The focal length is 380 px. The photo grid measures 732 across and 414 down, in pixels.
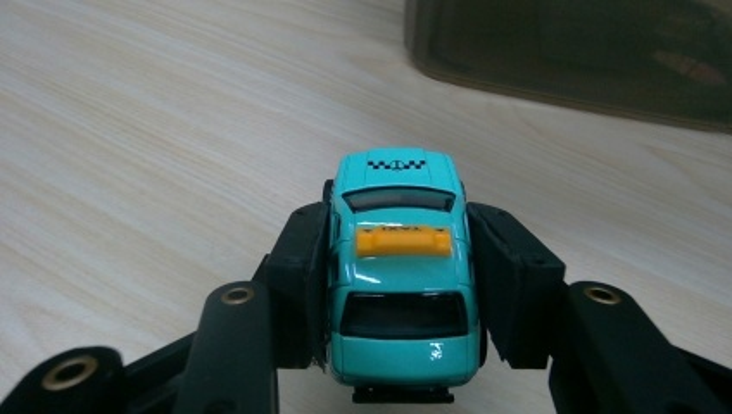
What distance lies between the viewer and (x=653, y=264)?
15.4 cm

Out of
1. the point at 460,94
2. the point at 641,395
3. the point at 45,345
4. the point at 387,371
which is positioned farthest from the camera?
the point at 460,94

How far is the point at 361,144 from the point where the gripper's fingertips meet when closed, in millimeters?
77

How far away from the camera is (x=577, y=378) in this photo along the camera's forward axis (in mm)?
62

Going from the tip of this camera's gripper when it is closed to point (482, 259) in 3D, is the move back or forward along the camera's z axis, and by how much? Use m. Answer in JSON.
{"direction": "back", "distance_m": 0.029}

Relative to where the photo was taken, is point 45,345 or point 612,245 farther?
point 612,245

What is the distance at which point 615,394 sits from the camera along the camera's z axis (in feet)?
0.156

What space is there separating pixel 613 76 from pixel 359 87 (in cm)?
12.2

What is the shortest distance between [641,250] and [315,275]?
15.1 centimetres

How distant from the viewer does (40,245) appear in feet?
0.490

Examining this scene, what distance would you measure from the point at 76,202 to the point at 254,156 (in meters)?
0.077

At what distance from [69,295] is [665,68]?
26.3 centimetres

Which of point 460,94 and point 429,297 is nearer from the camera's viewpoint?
point 429,297

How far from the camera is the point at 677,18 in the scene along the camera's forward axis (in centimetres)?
14.7

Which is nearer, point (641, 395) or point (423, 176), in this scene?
point (641, 395)

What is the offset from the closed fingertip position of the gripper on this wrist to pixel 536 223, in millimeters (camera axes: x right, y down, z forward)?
(65, 1, 49)

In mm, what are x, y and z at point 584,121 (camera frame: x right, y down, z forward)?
(113, -44, 192)

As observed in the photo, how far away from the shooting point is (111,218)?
15.6cm

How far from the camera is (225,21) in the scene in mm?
222

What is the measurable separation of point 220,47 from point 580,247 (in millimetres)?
210

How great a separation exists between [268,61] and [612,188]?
185 mm

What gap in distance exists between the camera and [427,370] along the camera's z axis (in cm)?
7.3

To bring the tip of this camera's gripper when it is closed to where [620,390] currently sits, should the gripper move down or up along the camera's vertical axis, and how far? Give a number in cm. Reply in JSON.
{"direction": "down", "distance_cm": 1.7}

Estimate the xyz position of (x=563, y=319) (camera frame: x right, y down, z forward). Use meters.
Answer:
(0.035, 0.020, 0.067)

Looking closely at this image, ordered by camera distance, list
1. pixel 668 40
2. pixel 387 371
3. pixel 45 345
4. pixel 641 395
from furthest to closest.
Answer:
1. pixel 668 40
2. pixel 45 345
3. pixel 387 371
4. pixel 641 395

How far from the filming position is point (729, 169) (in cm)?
18.0

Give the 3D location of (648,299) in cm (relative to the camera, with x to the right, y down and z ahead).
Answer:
(11.1, 3.7, 14.6)
